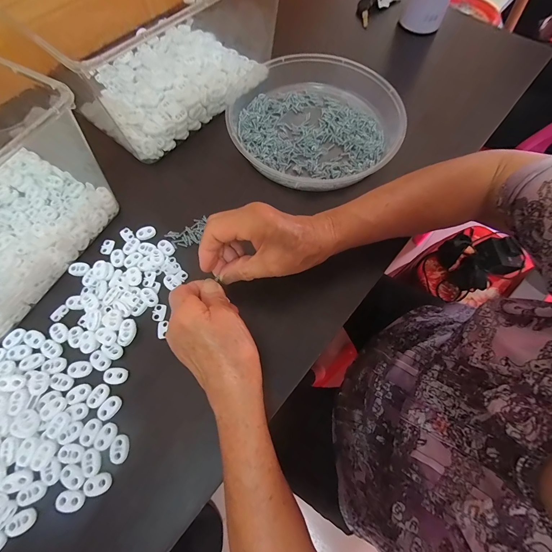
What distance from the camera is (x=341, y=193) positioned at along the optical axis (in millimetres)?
387

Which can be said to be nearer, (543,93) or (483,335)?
(483,335)

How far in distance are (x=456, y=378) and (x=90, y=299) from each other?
372 mm

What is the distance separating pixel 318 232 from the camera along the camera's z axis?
261mm

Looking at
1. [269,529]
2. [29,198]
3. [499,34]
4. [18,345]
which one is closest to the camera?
[269,529]

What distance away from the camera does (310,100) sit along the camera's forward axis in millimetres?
442

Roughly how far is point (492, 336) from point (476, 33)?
596mm

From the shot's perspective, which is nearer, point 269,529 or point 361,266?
point 269,529

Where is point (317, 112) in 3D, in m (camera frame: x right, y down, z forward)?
(0.063, -0.245, 0.433)

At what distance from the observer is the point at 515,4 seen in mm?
1013

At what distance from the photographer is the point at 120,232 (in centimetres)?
35.1

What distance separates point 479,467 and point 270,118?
46.1 cm

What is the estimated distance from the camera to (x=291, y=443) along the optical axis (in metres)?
0.498

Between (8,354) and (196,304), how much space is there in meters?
0.222

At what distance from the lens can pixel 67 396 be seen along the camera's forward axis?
10.82 inches

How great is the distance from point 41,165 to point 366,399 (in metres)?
0.492

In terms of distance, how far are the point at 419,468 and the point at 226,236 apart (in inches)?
10.06

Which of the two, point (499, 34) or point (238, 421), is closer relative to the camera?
point (238, 421)

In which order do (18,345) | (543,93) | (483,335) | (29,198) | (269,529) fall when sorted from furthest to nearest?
(543,93) → (29,198) → (18,345) → (483,335) → (269,529)

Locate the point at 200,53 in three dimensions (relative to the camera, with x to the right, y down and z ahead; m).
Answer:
(-0.118, -0.348, 0.450)

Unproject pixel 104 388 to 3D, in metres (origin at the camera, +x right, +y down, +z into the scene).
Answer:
(-0.167, 0.109, 0.280)

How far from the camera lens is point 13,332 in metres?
0.300

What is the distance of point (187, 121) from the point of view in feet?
1.296
